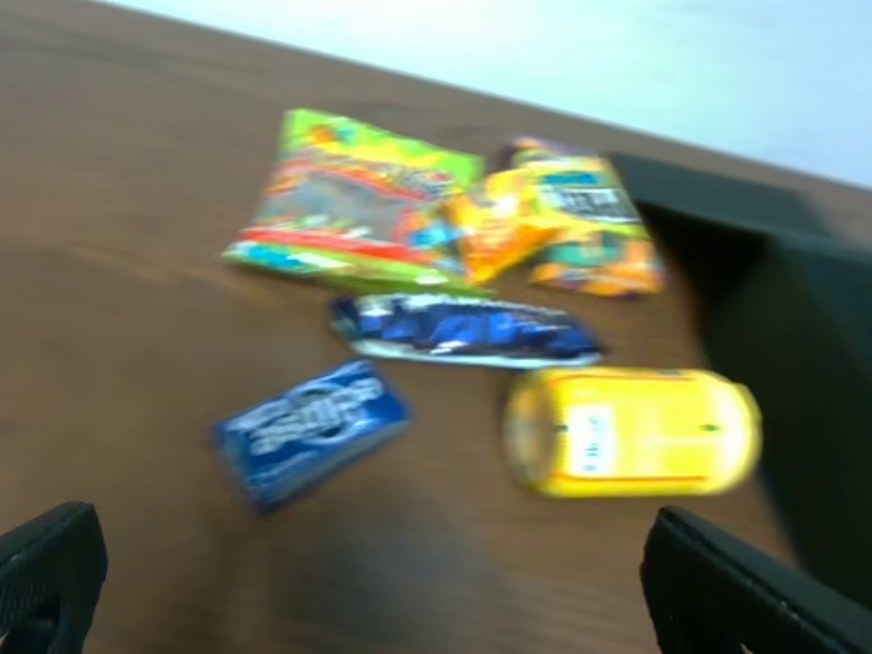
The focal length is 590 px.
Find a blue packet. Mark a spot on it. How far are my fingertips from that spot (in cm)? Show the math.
Where the fingertips would meet: at (363, 537), depth ≈ 9.5 cm
Blue packet: at (289, 438), depth ≈ 24.0 cm
Forward = object depth − fingertip depth = 24.0 − 9.5 = 14.5 cm
Right of the fingertips ≈ -3.2 cm
Down from the fingertips ≈ 1.1 cm
Total distance = √(forward² + right² + down²) = √(14.5² + (-3.2)² + 1.1²) = 14.9 cm
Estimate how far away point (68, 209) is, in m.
0.345
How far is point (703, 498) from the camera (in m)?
0.286
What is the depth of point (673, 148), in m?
0.577
